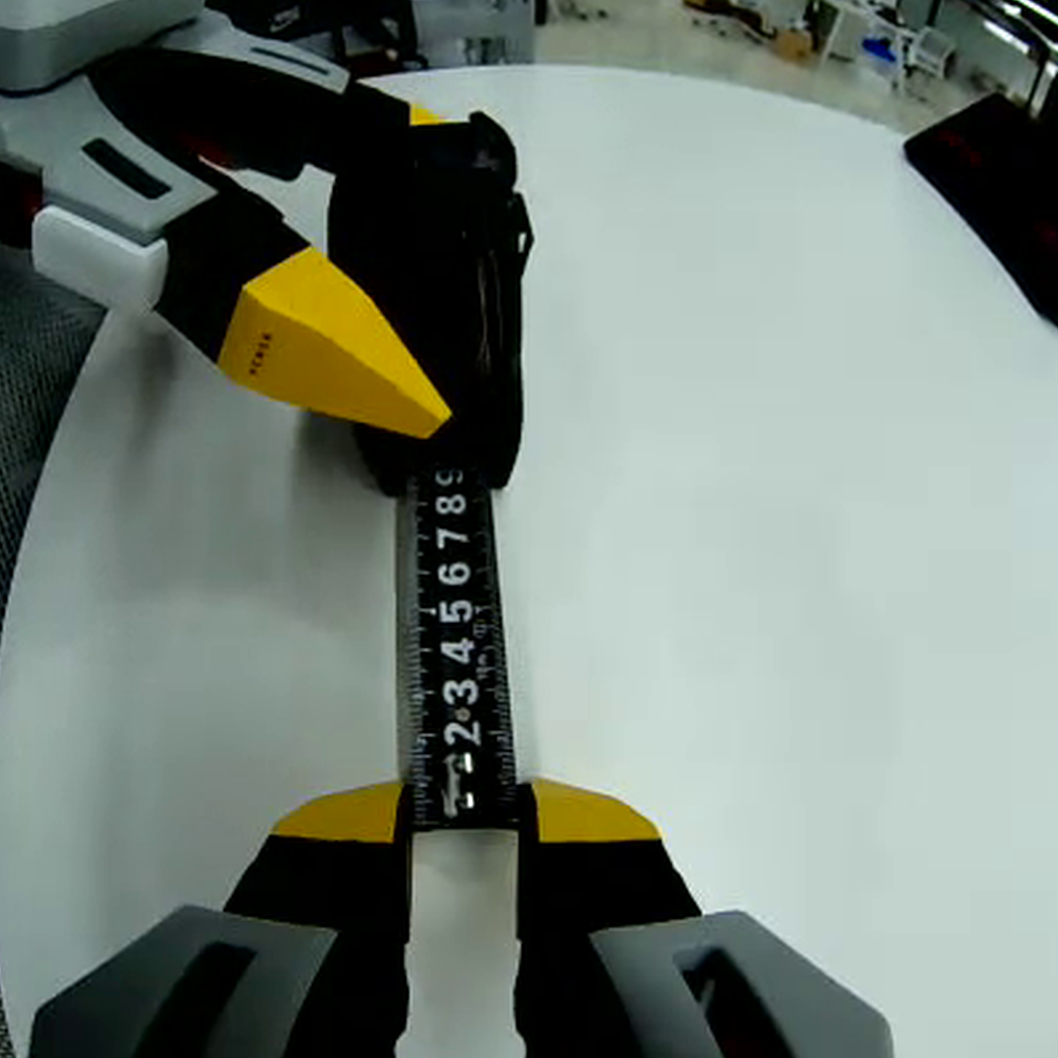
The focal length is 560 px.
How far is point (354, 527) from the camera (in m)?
0.158
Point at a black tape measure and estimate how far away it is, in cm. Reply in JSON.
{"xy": [455, 705], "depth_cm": 11.5}
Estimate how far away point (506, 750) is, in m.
0.112
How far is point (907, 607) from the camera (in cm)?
13.5
